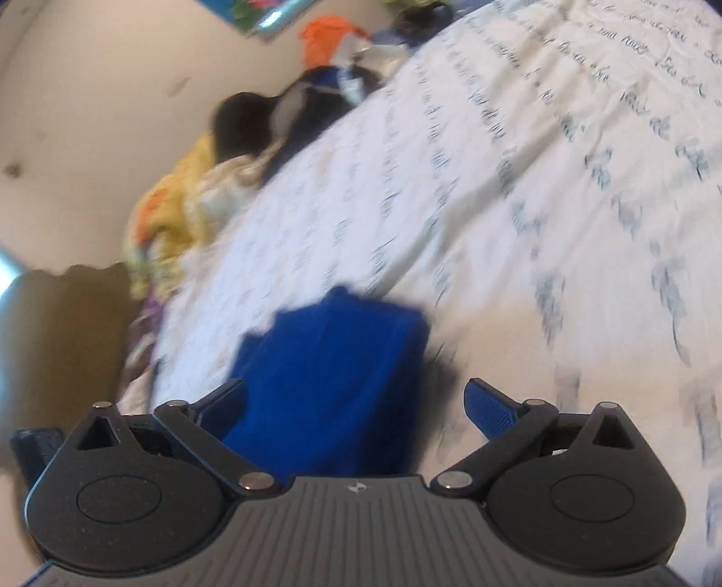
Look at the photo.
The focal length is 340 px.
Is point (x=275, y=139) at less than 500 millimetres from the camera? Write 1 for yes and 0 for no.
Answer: 0
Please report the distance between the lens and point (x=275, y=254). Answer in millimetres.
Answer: 483
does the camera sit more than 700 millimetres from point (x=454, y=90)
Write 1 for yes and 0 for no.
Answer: 0
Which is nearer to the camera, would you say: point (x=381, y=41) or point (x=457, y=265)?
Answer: point (x=457, y=265)
